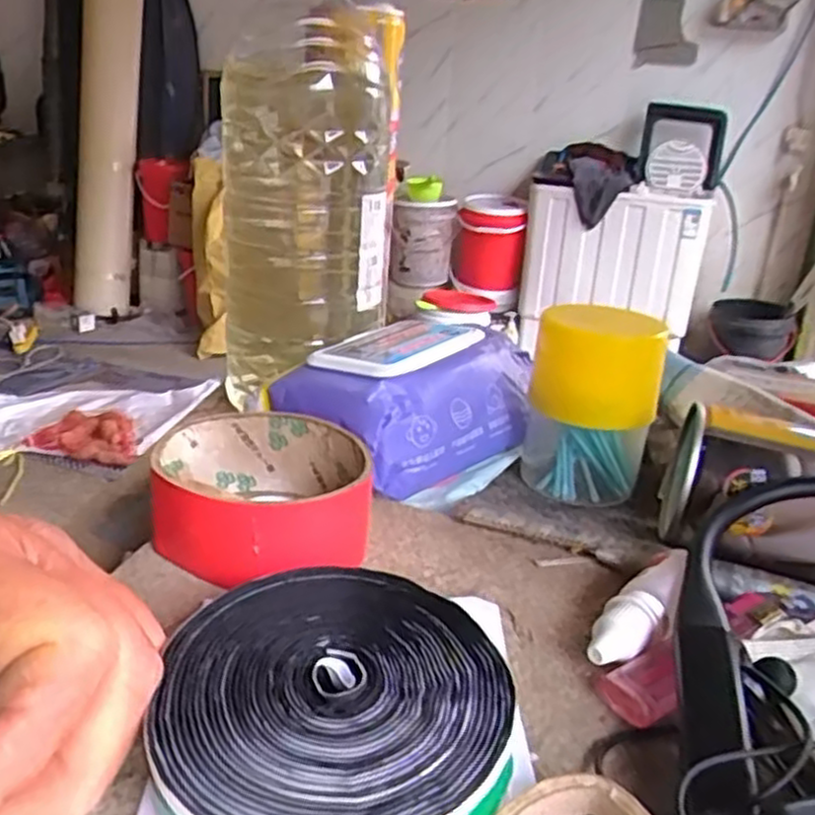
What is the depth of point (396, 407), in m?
0.372
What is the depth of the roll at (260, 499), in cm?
29.9
